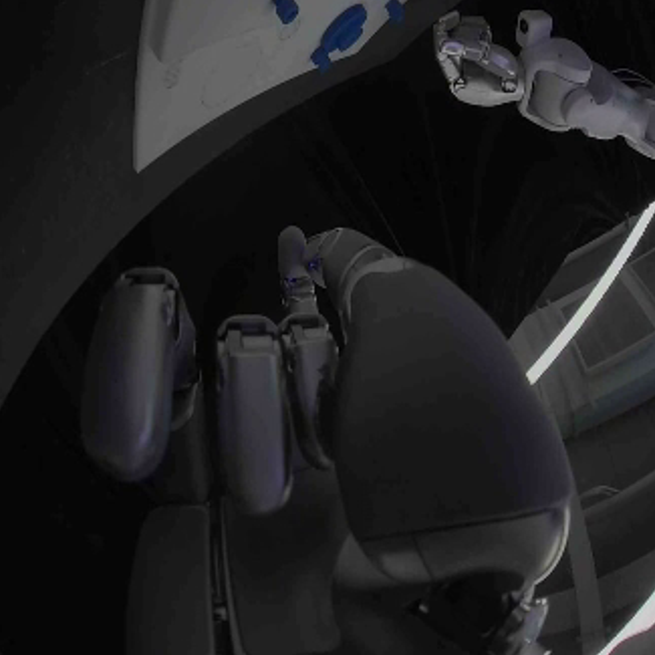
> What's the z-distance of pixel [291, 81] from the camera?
0.297 m
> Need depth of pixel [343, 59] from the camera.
0.354 m
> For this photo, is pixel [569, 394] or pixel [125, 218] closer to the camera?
pixel [125, 218]
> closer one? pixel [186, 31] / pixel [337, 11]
pixel [186, 31]
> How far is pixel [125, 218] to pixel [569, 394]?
2.226 m
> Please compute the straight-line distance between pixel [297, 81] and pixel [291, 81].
0.019 m
